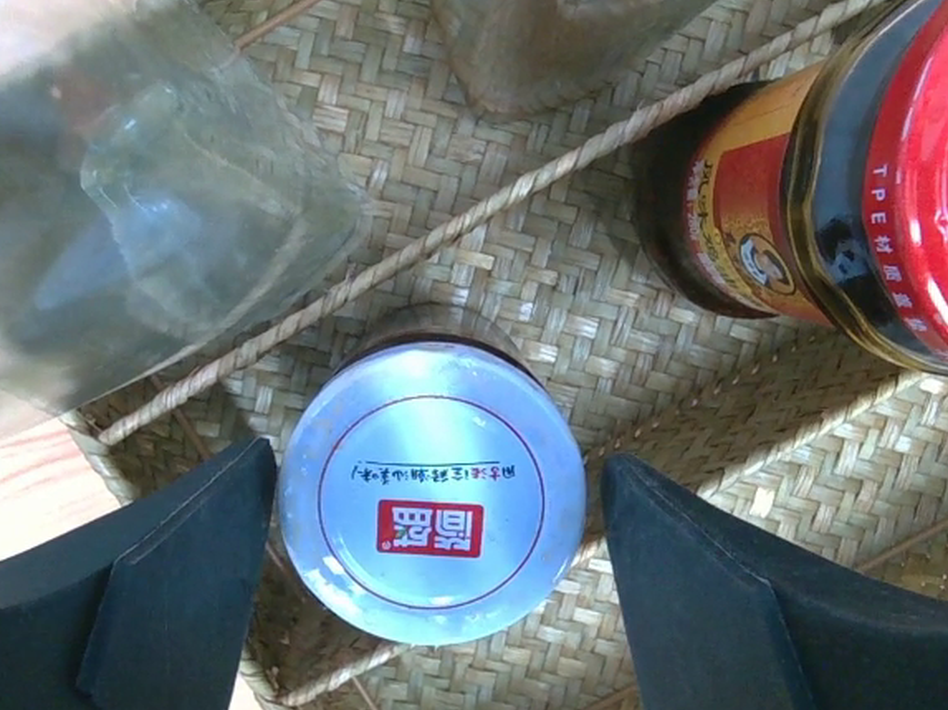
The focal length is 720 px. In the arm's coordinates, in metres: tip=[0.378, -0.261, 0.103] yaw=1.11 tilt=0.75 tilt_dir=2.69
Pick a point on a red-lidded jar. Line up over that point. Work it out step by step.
Red-lidded jar: at (885, 192)
Going straight down, the gripper lands at: (434, 461)
Error right in the picture: about 0.060 m
Error up in the picture: about 0.051 m
Picture right, in the arm's axes = (cos(yaw), sin(yaw)) = (cos(1.11), sin(1.11)) = (0.445, 0.896)
Picture up, in the arm's axes = (-sin(yaw), cos(yaw)) = (-0.896, 0.445)
Move = error right * picture right + error up * picture up = 0.060 * (0.445, 0.896) + 0.051 * (-0.896, 0.445) = (-0.019, 0.076) m
Target = tip + move = (0.378, -0.261) + (-0.019, 0.076) = (0.359, -0.185) m
Length of the move = sqrt((-0.019)^2 + 0.076^2) = 0.078 m
Lined up before the move (within 0.02 m)? 0.078 >= 0.02, so no
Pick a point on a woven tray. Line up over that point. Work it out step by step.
Woven tray: at (914, 472)
Going straight down, the gripper lands at: (434, 461)
Error right in the picture: about 0.161 m
Error up in the picture: about -0.023 m
Picture right, in the arm's axes = (cos(yaw), sin(yaw)) = (cos(1.11), sin(1.11)) = (0.445, 0.896)
Picture up, in the arm's axes = (-sin(yaw), cos(yaw)) = (-0.896, 0.445)
Move = error right * picture right + error up * picture up = 0.161 * (0.445, 0.896) + (-0.023) * (-0.896, 0.445) = (0.092, 0.134) m
Target = tip + move = (0.378, -0.261) + (0.092, 0.134) = (0.470, -0.127) m
Length of the move = sqrt(0.092^2 + 0.134^2) = 0.163 m
Lined up before the move (within 0.02 m)? 0.163 >= 0.02, so no
